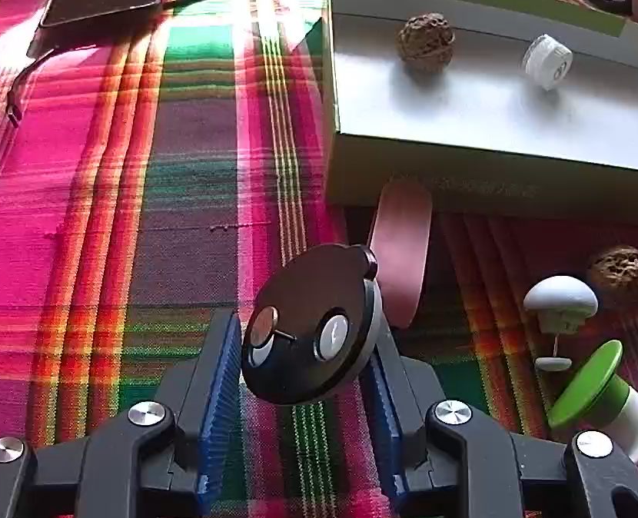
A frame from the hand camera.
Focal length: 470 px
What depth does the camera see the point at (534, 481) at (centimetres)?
Maybe 7.0 cm.
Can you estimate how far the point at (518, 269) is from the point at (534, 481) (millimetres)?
Roughly 110 mm in a straight line.
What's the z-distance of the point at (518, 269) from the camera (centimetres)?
About 16.8 cm.
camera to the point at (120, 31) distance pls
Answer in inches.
The point at (120, 31) sits about 9.0 in away.
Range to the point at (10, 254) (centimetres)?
15.0 cm.
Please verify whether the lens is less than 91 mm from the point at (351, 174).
No
